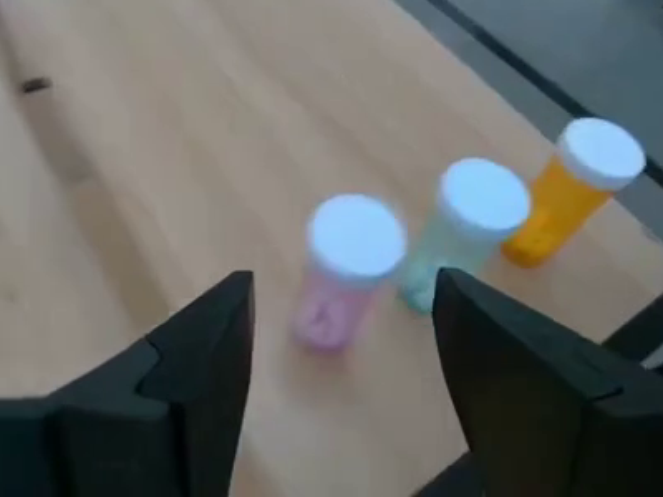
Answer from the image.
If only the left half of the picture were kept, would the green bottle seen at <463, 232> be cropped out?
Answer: yes
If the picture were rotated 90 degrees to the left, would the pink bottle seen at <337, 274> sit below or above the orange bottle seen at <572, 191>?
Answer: below
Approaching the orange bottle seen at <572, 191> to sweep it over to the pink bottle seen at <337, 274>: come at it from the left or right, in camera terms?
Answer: right
